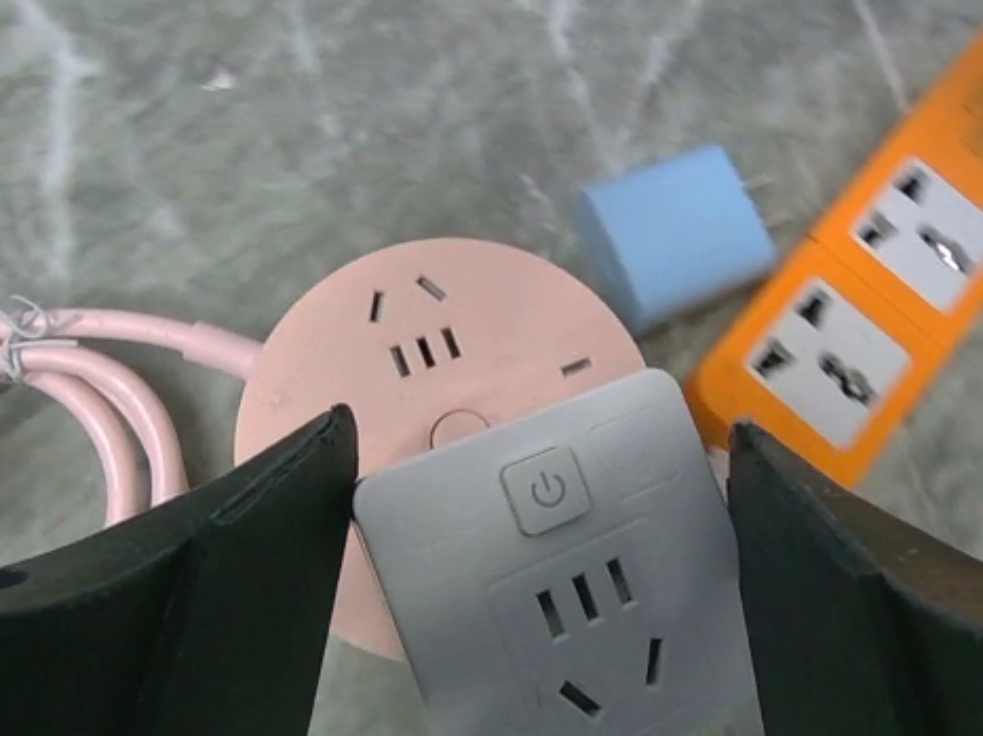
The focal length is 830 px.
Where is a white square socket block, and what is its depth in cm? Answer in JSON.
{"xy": [564, 640], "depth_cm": 13.0}
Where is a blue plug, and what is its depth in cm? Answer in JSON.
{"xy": [678, 233], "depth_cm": 22.1}
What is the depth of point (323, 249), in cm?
23.4
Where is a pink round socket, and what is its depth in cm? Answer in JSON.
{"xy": [425, 346], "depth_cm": 19.5}
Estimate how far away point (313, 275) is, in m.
0.232
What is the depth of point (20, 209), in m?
0.225
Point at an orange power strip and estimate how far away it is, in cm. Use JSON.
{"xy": [899, 281], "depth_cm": 22.2}
